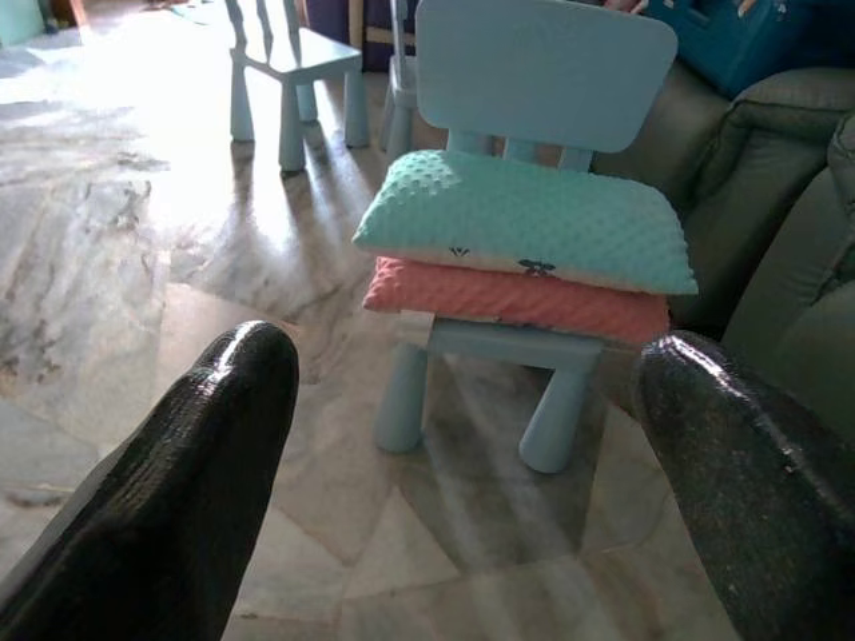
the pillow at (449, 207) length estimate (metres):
0.429
